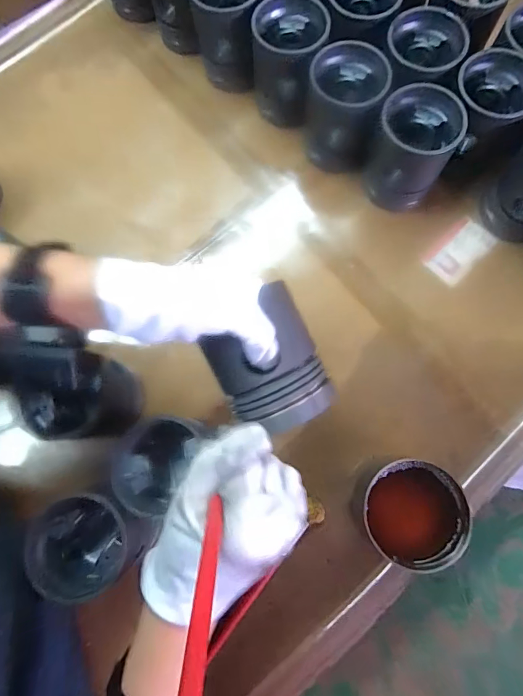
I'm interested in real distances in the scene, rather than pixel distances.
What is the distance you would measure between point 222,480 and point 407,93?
46.1cm

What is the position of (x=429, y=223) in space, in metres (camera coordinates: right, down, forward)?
(0.222, -0.166, 0.505)

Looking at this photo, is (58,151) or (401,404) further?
(58,151)

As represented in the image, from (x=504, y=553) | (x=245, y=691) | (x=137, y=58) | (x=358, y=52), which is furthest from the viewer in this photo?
(x=504, y=553)

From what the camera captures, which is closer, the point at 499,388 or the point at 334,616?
the point at 334,616

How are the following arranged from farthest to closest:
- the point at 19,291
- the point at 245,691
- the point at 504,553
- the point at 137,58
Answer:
the point at 504,553, the point at 137,58, the point at 245,691, the point at 19,291

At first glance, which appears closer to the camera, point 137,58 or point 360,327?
point 360,327

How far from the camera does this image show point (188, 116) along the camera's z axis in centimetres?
56.0

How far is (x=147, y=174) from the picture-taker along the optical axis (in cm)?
54.1

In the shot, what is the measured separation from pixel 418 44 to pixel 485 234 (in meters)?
0.250

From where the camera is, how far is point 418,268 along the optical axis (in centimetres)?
49.0

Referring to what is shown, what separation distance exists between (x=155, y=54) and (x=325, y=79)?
288 mm

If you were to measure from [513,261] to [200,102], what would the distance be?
0.488 meters

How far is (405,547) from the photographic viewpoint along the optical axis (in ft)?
1.300

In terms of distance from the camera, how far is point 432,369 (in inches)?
18.66

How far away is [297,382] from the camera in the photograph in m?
0.304

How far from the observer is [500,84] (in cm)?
44.9

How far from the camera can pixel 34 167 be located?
21.64 inches

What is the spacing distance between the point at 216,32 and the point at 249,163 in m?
0.157

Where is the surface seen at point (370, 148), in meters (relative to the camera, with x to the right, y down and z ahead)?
(0.135, -0.246, 0.469)

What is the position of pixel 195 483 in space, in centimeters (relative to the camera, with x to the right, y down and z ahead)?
(-4.0, 8.2, 23.8)

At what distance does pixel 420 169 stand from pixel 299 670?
0.569 metres

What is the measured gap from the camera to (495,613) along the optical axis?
1.238 meters
